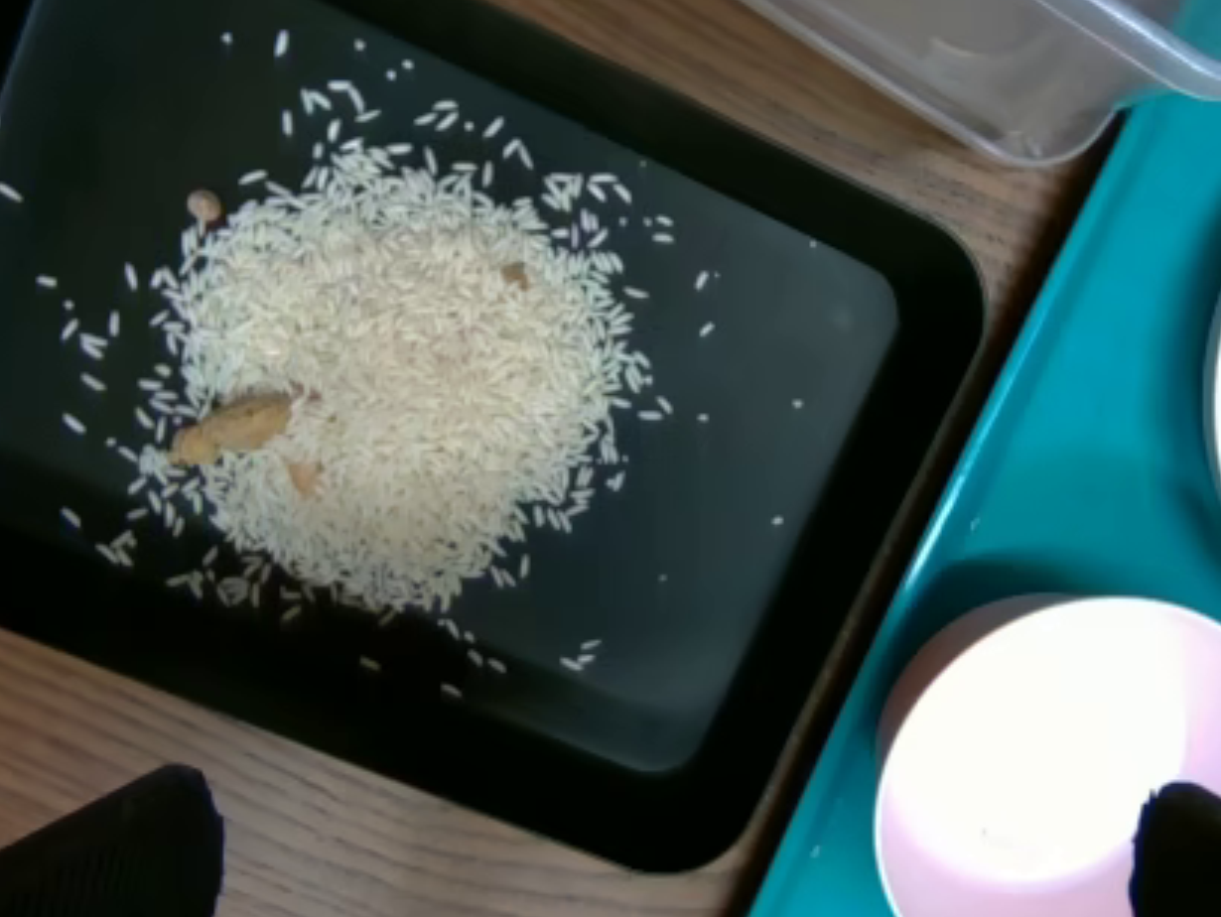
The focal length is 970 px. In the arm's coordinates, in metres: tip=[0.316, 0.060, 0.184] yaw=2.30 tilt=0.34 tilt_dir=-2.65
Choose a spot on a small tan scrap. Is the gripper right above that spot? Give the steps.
Small tan scrap: pixel (251, 418)
Spot straight below the gripper: (623, 512)
Error right in the picture ≈ -0.104 m
Error up in the picture ≈ 0.028 m
Picture right, in the arm's axes = (cos(yaw), sin(yaw)) = (cos(2.30), sin(2.30)) = (-0.666, 0.746)
Picture up, in the arm's axes = (-sin(yaw), cos(yaw)) = (-0.746, -0.666)
Move = error right × picture right + error up × picture up = -0.104 × (-0.666, 0.746) + 0.028 × (-0.746, -0.666) = (0.048, -0.096) m
New position = tip + move = (0.316, 0.060) + (0.048, -0.096) = (0.364, -0.036) m
Distance to move = √(0.048² + (-0.096)²) = 0.107 m
Lined up (within 0.02 m)? 0.107 ≥ 0.02, so no
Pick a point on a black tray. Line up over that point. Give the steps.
Black tray: pixel (614, 754)
Spot straight below the gripper: (623, 512)
Error right in the picture ≈ -0.002 m
Error up in the picture ≈ -0.074 m
Picture right, in the arm's axes = (cos(yaw), sin(yaw)) = (cos(2.30), sin(2.30)) = (-0.666, 0.746)
Picture up, in the arm's axes = (-sin(yaw), cos(yaw)) = (-0.746, -0.666)
Move = error right × picture right + error up × picture up = -0.002 × (-0.666, 0.746) + (-0.074) × (-0.746, -0.666) = (0.057, 0.048) m
New position = tip + move = (0.316, 0.060) + (0.057, 0.048) = (0.373, 0.108) m
Distance to move = √(0.057² + 0.048²) = 0.075 m
Lined up already (within 0.02 m)? 0.075 ≥ 0.02, so no
